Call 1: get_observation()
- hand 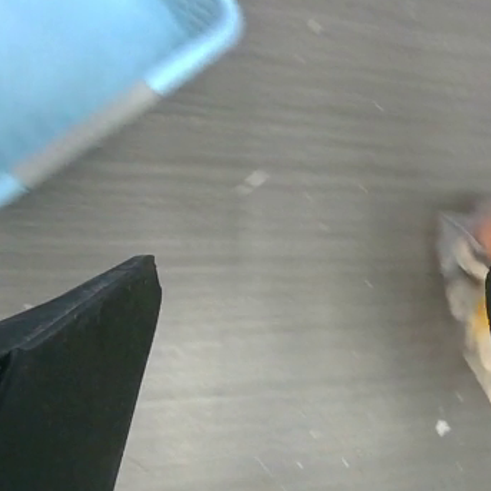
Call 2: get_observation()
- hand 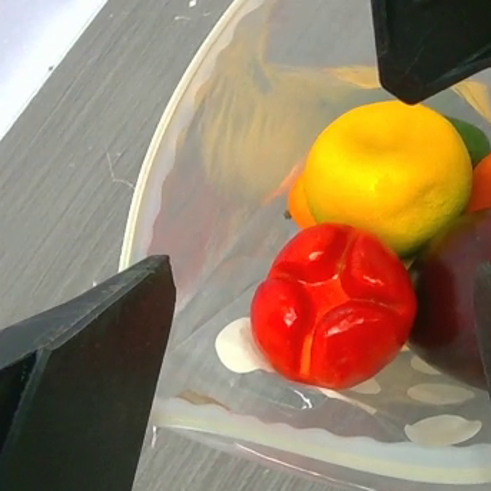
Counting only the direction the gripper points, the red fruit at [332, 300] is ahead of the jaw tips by 21 millimeters.
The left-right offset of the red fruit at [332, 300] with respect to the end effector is 3 millimeters to the right.
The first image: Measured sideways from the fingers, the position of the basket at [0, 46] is 199 millimeters to the left.
